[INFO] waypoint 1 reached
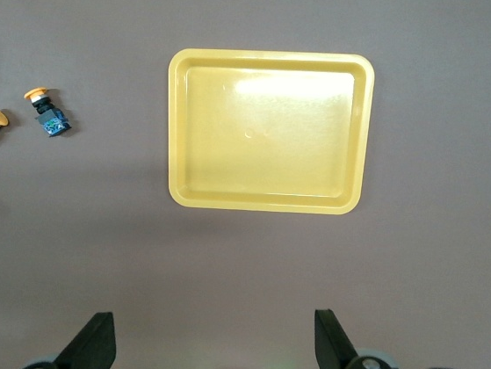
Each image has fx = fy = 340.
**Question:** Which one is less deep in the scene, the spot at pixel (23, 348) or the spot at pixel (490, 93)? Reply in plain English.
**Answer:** The spot at pixel (490, 93) is nearer.

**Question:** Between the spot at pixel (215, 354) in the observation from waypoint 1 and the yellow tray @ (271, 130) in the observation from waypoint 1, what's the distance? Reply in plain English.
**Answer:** It's about 46.0 cm.

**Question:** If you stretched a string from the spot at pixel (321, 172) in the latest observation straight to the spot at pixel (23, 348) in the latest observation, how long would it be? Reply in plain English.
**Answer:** That's roughly 71.4 cm.

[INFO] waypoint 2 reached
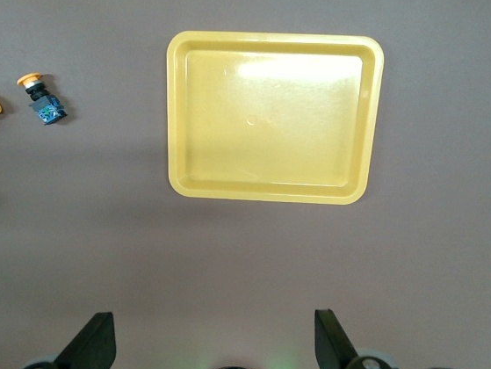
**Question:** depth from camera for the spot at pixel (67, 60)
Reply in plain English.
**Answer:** The spot at pixel (67, 60) sits about 56.0 cm away.

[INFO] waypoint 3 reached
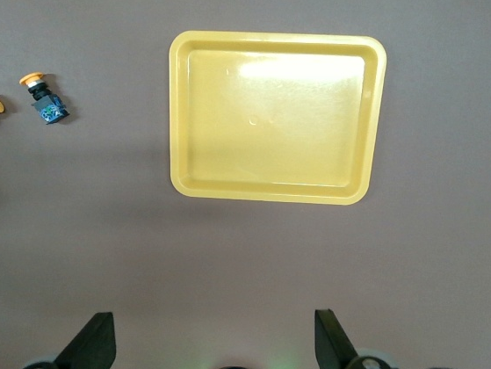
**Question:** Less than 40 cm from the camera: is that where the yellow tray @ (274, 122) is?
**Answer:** no

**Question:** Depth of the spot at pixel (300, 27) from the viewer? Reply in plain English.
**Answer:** Close to 53.2 cm.

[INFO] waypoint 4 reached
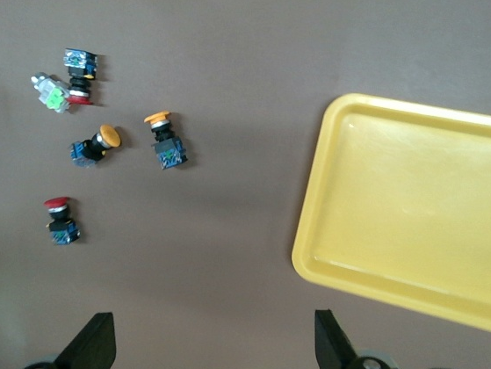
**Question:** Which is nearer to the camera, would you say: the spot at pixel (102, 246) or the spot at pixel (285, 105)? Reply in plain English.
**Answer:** The spot at pixel (285, 105) is in front.

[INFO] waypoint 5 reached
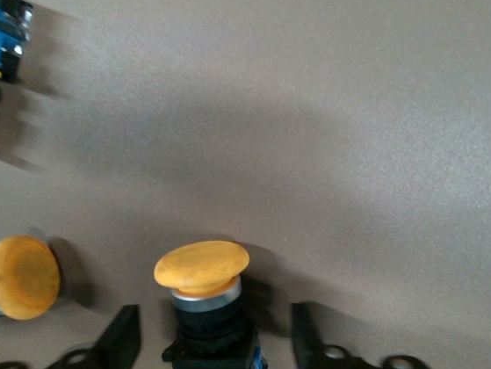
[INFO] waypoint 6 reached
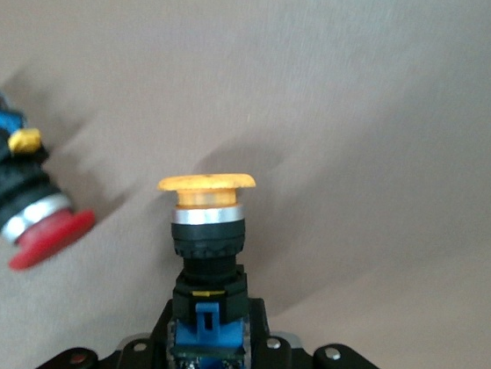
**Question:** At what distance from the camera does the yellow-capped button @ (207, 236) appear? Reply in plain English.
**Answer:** Roughly 11.7 cm.

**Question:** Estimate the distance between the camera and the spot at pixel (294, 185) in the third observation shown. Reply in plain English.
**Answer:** Roughly 59.3 cm.

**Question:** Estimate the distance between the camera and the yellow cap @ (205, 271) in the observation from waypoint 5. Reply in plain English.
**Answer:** It's about 12.7 cm away.

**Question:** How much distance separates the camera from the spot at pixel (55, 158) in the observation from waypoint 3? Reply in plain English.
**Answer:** Somewhere near 60.3 cm.

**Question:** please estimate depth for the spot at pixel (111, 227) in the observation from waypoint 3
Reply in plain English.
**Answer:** It's 62.8 cm away.

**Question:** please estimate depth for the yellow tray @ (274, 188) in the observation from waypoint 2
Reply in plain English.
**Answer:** Its depth is about 58.7 cm.

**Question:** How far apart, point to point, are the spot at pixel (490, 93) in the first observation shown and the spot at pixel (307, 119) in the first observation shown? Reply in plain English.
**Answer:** ~29.9 cm

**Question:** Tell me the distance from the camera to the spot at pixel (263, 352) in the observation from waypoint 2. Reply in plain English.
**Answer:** Around 67.6 cm.

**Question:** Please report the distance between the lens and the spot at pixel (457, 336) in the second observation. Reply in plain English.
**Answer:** Depth: 64.8 cm.

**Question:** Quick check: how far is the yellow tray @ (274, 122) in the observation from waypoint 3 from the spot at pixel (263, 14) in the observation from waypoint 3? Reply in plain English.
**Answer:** Approximately 16.6 cm.

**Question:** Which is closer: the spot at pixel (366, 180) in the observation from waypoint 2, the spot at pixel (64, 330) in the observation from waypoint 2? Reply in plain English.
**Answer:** Looks like the spot at pixel (366, 180) in the observation from waypoint 2.

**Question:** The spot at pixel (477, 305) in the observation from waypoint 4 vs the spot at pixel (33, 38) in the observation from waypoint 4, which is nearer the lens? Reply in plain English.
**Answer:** That's the spot at pixel (477, 305) in the observation from waypoint 4.

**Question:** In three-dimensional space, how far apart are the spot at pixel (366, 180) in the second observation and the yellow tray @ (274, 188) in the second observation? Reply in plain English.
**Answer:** It's about 15.2 cm.

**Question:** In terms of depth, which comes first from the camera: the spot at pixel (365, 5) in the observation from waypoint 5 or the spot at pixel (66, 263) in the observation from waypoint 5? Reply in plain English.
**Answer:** the spot at pixel (365, 5) in the observation from waypoint 5

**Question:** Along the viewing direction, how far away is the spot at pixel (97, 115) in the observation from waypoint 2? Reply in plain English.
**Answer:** Its depth is about 58.0 cm.

